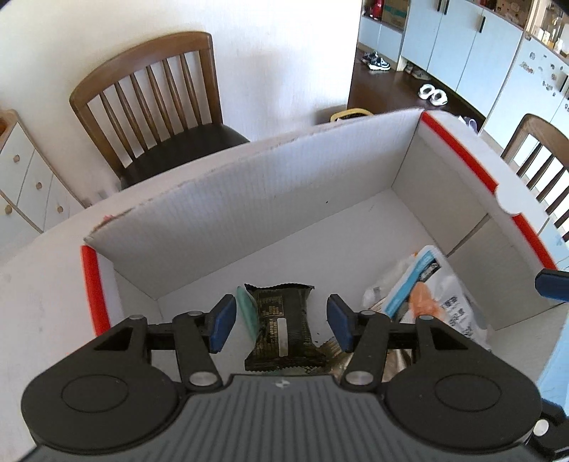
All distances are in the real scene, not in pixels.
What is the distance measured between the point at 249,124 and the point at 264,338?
1003 mm

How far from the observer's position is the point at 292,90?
3.183 feet

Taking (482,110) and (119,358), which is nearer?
(119,358)

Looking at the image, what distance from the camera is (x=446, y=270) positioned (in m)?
0.166

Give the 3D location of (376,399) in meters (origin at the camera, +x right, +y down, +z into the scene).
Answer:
(0.022, 0.037, 0.049)

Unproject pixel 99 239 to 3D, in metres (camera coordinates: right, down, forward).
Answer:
(-0.109, 0.002, 0.133)

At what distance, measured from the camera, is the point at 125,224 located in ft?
0.450

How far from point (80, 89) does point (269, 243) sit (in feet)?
2.279

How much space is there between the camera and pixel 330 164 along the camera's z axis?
192 mm

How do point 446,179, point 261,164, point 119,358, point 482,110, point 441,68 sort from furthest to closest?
point 441,68
point 482,110
point 446,179
point 261,164
point 119,358

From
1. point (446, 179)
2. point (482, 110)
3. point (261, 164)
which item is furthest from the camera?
point (482, 110)

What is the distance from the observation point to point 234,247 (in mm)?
216

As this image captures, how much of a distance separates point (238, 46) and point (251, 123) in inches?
13.78

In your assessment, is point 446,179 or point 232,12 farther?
point 232,12

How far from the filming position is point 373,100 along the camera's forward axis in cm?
168.4

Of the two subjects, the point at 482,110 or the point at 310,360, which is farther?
the point at 482,110

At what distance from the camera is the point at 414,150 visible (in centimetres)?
21.9

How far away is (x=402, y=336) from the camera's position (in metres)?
0.085

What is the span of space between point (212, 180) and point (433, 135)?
0.597ft

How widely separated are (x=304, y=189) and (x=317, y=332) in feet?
0.377

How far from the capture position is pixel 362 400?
0.049m

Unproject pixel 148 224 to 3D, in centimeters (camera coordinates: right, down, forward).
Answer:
(-8.0, -0.7, 14.7)

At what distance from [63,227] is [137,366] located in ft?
1.044
